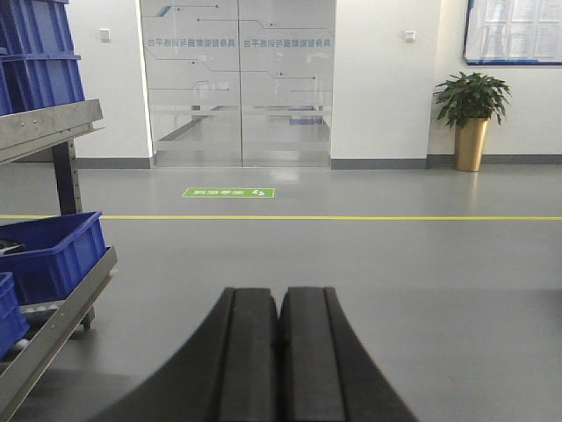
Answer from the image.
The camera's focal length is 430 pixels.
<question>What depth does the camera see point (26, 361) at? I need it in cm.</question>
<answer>approximately 100.6 cm</answer>
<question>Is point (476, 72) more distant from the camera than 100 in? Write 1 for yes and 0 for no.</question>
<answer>1</answer>
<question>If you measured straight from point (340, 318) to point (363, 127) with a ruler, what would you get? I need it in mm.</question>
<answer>approximately 4204 mm</answer>
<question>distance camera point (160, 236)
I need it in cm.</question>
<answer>approximately 261.9 cm</answer>
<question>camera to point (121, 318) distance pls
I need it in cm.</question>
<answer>approximately 176.3 cm</answer>
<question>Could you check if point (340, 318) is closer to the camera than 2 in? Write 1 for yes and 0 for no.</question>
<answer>0</answer>
